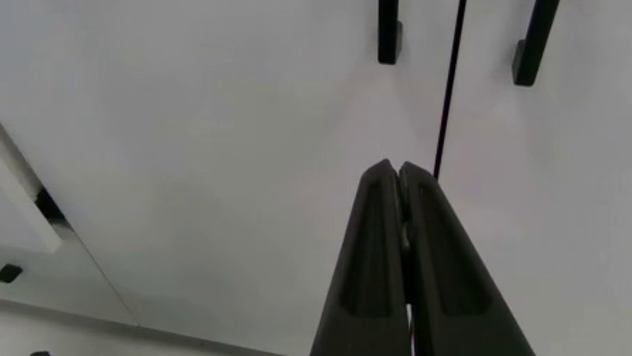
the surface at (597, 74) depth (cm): 24.2
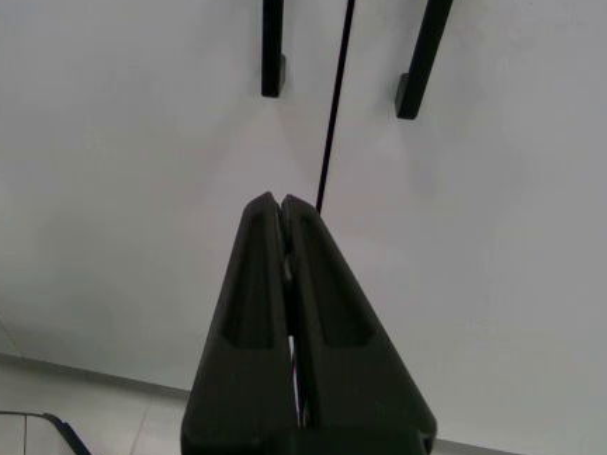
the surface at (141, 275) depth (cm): 43.6
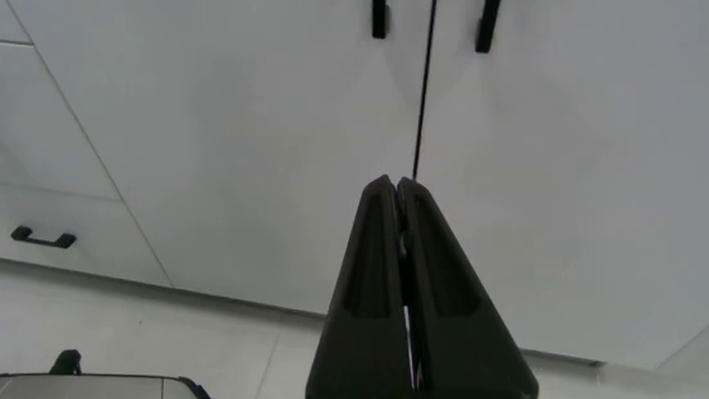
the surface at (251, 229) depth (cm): 55.6
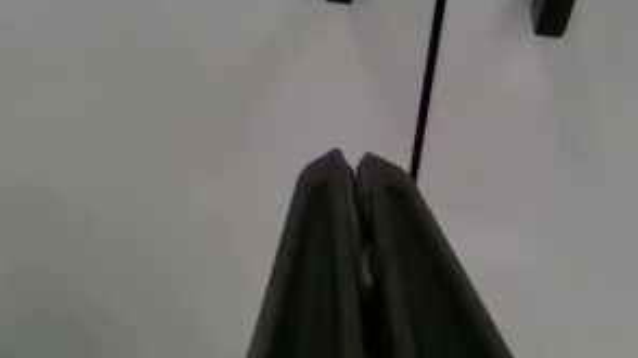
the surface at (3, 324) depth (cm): 52.2
